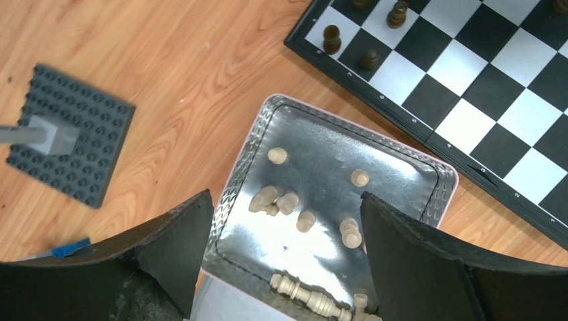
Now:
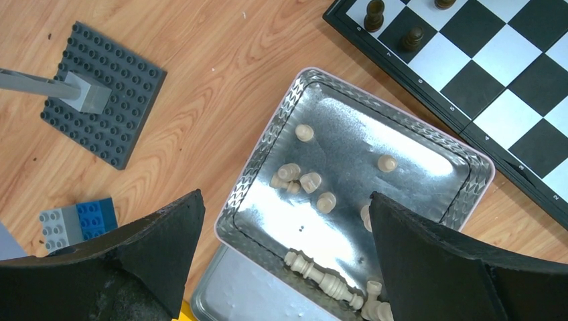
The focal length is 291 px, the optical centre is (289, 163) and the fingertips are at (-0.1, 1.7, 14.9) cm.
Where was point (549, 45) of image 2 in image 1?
[493, 55]
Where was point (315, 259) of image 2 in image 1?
[300, 278]
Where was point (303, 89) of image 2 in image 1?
[272, 112]
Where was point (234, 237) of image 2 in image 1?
[218, 266]
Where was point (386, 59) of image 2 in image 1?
[347, 79]
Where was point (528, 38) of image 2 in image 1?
[474, 50]
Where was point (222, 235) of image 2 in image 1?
[206, 266]
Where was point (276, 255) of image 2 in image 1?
[262, 279]
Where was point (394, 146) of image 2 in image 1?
[364, 161]
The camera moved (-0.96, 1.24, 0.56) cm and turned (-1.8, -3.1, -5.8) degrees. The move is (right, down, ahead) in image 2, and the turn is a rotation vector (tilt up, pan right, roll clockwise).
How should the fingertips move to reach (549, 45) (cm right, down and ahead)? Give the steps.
Match in image 1: (493, 55)
Lens distortion: small
Without the rotation = (493, 55) rotated by (1.8, 3.1, 5.8) degrees = (531, 63)
Disparity in x = 531 - 549 = -18 px
Pixels from centre = 531 - 289 = 242 px
Depth = (focal length × move right - pixels from centre × move ahead) / disparity = (291 × (-0.96) - 242 × 0.56) / (-18) = (-279.36 - 135.52) / (-18) = -414.88 / (-18) = 23.0 cm
Right of the camera ≈ 20.9 cm
Down from the camera ≈ -9.5 cm
Offset = (right, down, depth) - fingertips = (20.9, -9.5, 23.0) - (-0.1, 1.7, 14.9) = (21.0, -11.2, 8.1) cm
Would closing now pinch that exact spot? no
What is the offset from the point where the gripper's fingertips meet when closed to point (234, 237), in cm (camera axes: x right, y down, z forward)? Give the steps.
Match in image 1: (218, 266)
Lens distortion: small
Without the rotation = (218, 266) rotated by (1.8, 3.1, 5.8) degrees = (226, 248)
Disparity in y = 248 - 237 = 11 px
Pixels from centre = 248 - 163 = 85 px
Depth = (focal length × move down - pixels from centre × move ahead) / disparity = (291 × 1.24 - 85 × 0.56) / 11 = (360.84 - 47.6) / 11 = 313.24 / 11 = 28.5 cm
Right of the camera = (x - centre x) × depth / focal length = (234 - 289) × 28.5 / 291 = -5.4 cm
Down from the camera = (y - centre y) × depth / focal length = (237 - 163) × 28.5 / 291 = 7.2 cm
Offset = (right, down, depth) - fingertips = (-5.4, 7.2, 28.5) - (-0.1, 1.7, 14.9) = (-5.3, 5.5, 13.6) cm
Would closing now pinch that exact spot? no
